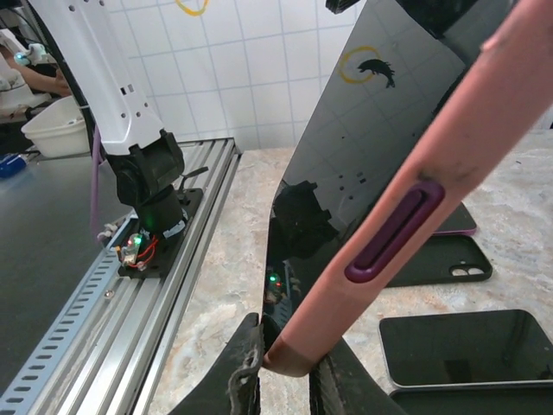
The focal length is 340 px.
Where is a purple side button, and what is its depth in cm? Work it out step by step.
Position in the image: (397, 234)
Opposite edges: (351, 281), (437, 182)
Size in the image = √((437 − 351)² + (281 − 182)²) = 131 px
Physical size ≈ 2.1 cm
Depth = focal length × physical size ÷ size in the image = 340 × 2.1 ÷ 131 = 5.5 cm
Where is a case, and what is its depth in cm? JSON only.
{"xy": [405, 216], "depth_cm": 5.1}
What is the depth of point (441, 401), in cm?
27.5
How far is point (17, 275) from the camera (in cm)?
48.1
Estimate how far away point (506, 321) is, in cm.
31.9
